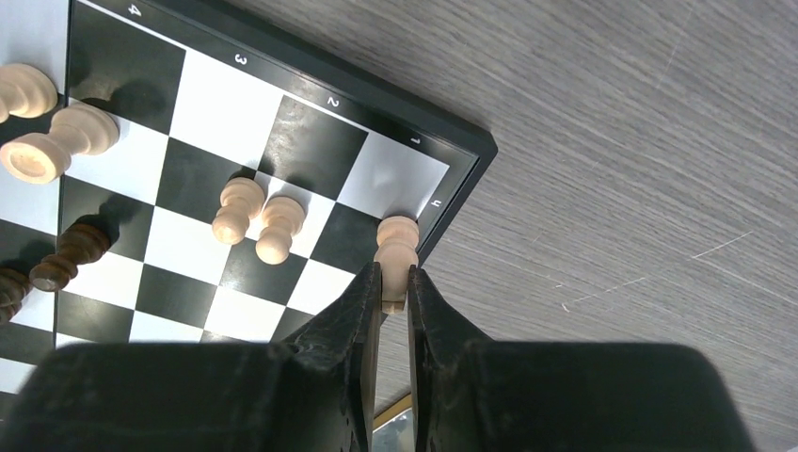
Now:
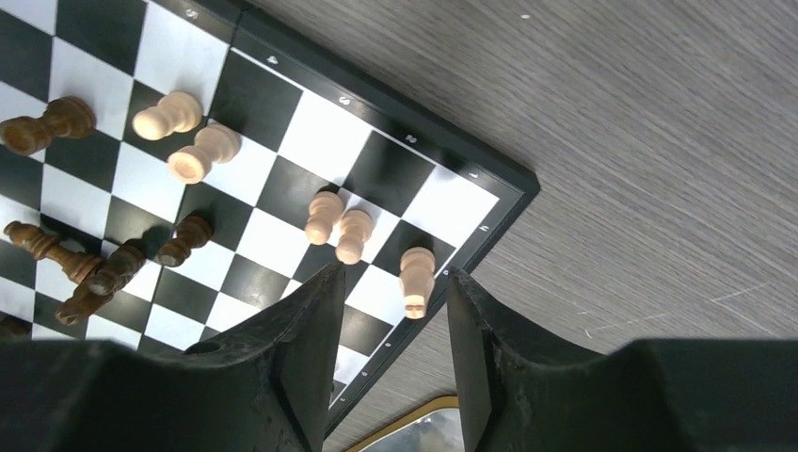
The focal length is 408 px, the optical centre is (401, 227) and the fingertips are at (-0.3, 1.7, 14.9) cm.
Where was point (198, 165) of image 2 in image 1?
[45, 158]
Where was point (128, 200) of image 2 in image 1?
out of view
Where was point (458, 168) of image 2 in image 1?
[397, 133]
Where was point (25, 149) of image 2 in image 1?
out of view
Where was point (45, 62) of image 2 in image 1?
out of view
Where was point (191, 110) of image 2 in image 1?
[36, 87]
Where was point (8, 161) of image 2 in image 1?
out of view
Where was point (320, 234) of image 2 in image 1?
[231, 232]
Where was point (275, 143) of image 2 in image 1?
[163, 123]
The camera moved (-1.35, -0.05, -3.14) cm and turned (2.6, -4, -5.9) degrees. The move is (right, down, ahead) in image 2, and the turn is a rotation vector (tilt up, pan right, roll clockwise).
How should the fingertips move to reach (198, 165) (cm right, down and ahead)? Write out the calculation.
Same point in image 1: (45, 158)
Lens distortion: small
With the camera's turn undone = (45, 158) rotated by (-2.6, 4, 5.9) degrees = (102, 148)
Shift in x = 102 - 198 = -96 px
Pixels from centre = 102 - 401 = -299 px
Depth = (focal length * move right - pixels from centre * move ahead) / shift = (408 * (-1.35) - (-299) * (-3.14)) / (-96) = (-550.8 - 938.86) / (-96) = -1489.66 / (-96) = 15.5 cm
Right of the camera = (x - centre x) * depth / focal length = (198 - 401) * 15.5 / 408 = -7.7 cm
Down from the camera = (y - centre y) * depth / focal length = (165 - 227) * 15.5 / 408 = -2.4 cm
From the fingertips = (right, down, depth) - fingertips = (-7.7, -2.4, 15.5) - (-0.3, 1.7, 14.9) = (-7.4, -4.1, 0.6) cm
Between the fingers? no
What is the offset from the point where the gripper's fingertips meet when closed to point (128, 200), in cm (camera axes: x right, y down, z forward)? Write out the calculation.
Same point in image 1: out of view, so can't triangulate
Depth ~ 20.0 cm
Right of the camera = (x - centre x) * depth / focal length = (128 - 401) * 20.0 / 408 = -13.4 cm
Down from the camera = (y - centre y) * depth / focal length = (200 - 227) * 20.0 / 408 = -1.3 cm
From the fingertips = (right, down, depth) - fingertips = (-13.4, -1.3, 20.0) - (-0.3, 1.7, 14.9) = (-13.1, -3.0, 5.1) cm
Between the fingers? no
